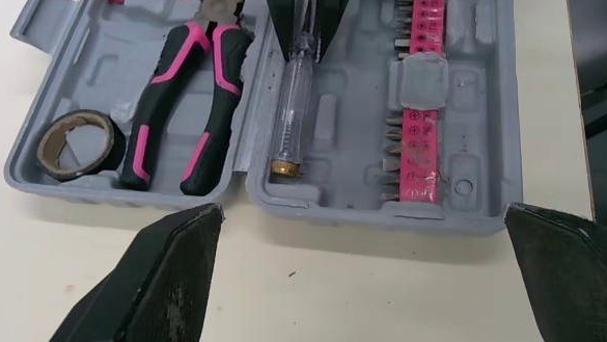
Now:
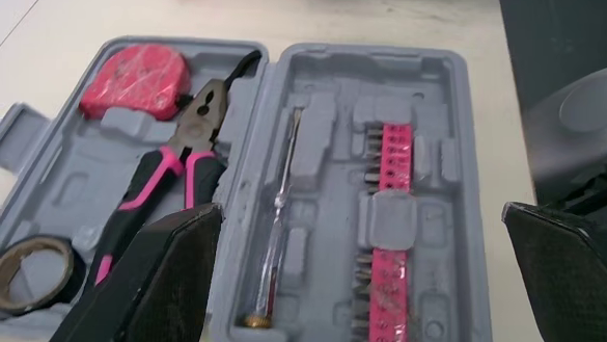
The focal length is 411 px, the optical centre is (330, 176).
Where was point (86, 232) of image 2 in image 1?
[123, 106]
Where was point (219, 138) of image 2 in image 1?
[244, 13]
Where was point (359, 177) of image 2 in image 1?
[388, 46]
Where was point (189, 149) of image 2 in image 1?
[214, 23]
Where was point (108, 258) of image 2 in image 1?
[145, 128]
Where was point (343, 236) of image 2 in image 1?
[373, 102]
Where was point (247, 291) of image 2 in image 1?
[280, 153]
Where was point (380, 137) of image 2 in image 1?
[410, 3]
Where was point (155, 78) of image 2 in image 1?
out of view
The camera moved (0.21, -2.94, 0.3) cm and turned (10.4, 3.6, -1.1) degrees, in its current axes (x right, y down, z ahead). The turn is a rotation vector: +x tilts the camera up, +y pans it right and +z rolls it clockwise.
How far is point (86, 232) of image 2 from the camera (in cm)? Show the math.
Same point in image 1: (123, 106)
Lens distortion: small
Corrected for the turn = (123, 106) rotated by (-10.4, -3.6, 1.1) degrees = (94, 176)
Disparity in y = 176 − 232 = -56 px
Pixels from centre = 176 − 176 = 0 px
Depth = (focal length × move down − pixels from centre × move ahead) ÷ disparity = (411 × (-2.94) − 0 × 0.3) ÷ (-56) = (-1208.34 − 0) ÷ (-56) = -1208.34 ÷ (-56) = 21.6 cm
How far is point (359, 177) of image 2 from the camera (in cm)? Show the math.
Same point in image 1: (388, 46)
Lens distortion: small
Corrected for the turn = (388, 46) rotated by (-10.4, -3.6, 1.1) degrees = (362, 126)
Disparity in y = 126 − 177 = -51 px
Pixels from centre = 126 − 176 = -50 px
Depth = (focal length × move down − pixels from centre × move ahead) ÷ disparity = (411 × (-2.94) − (-50) × 0.3) ÷ (-51) = (-1208.34 − (-15)) ÷ (-51) = -1193.34 ÷ (-51) = 23.4 cm
